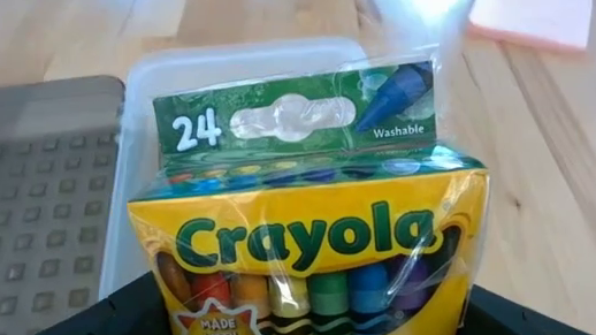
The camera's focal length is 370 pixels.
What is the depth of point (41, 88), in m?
0.259
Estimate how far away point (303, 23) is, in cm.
29.1
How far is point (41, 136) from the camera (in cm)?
22.7
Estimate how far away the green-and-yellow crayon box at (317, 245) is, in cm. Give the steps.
Actual span ≈ 6.5 cm
Opposite edges: (140, 243), (478, 248)
Span in the image = √((478 − 140)² + (248 − 243)²) = 338 px
Distance from the camera = focal length × actual span ÷ span in the image = 370 × 6.5 ÷ 338 = 7.1 cm
